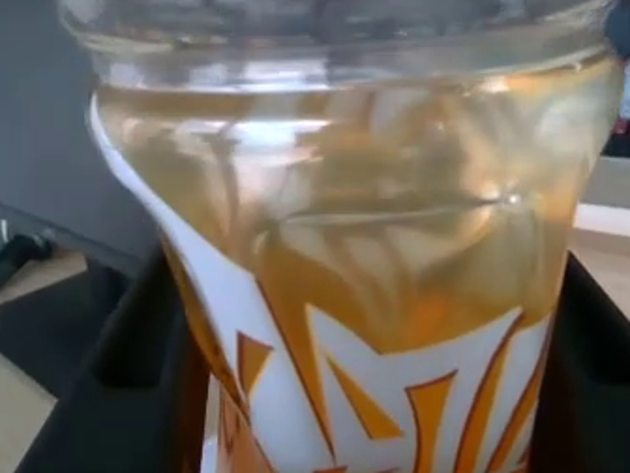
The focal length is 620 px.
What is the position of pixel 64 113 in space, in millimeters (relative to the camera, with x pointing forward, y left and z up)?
(512, 211, 103)

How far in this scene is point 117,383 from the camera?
0.266 feet

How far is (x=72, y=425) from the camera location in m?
0.07

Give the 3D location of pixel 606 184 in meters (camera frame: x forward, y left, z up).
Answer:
(0.460, -0.218, 0.039)

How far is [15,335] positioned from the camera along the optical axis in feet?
2.03

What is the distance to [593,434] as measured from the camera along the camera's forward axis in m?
0.07

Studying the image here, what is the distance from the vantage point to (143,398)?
0.08 metres

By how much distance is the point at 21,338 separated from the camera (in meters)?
0.61

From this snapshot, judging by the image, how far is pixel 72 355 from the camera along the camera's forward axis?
57.8 centimetres

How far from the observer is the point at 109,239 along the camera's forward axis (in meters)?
0.48

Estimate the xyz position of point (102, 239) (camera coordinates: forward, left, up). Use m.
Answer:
(0.484, 0.168, -0.002)

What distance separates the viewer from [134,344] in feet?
0.28

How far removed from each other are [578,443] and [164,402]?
0.05 meters
